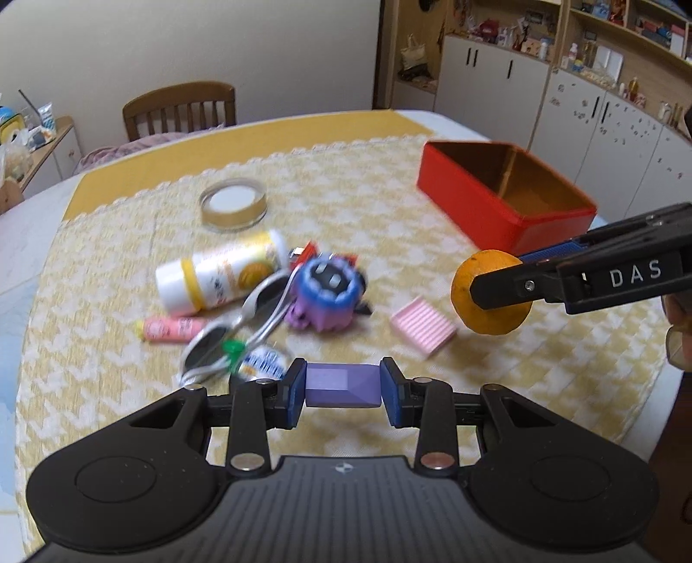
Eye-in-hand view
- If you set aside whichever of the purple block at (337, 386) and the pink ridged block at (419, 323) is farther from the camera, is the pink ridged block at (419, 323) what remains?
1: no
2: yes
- 1
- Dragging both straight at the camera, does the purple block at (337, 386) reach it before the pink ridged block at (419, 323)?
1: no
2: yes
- 2
